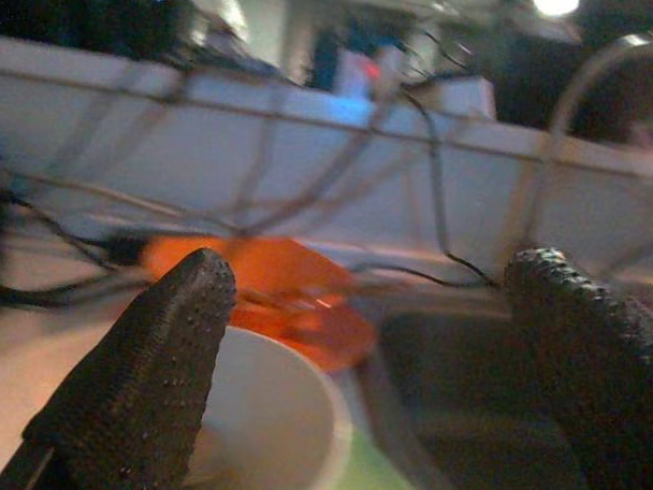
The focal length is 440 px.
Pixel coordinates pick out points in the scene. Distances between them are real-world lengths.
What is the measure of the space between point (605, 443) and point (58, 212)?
24.43 inches

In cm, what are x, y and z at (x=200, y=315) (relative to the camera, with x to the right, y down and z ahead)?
(-2.3, 1.3, 8.1)

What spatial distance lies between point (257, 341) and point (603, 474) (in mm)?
216

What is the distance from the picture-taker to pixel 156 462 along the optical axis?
6.4 centimetres

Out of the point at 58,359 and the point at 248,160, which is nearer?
the point at 58,359

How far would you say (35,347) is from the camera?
22.2 centimetres

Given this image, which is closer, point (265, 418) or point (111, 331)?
point (111, 331)

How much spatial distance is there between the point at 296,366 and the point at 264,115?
1.258ft

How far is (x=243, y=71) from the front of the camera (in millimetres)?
489

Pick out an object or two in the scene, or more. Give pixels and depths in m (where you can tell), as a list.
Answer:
- curved tap [606, 62]
- white bowl [270, 418]: 0.235 m

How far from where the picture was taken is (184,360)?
0.073 meters

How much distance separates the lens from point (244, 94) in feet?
1.726

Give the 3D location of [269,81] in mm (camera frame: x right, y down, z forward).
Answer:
(-68, -195, 518)

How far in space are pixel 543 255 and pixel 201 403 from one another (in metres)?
0.074

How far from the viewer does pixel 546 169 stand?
0.555 metres

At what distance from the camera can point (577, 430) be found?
73 mm

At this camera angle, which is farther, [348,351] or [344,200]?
[344,200]

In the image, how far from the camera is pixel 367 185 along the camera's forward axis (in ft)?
1.897
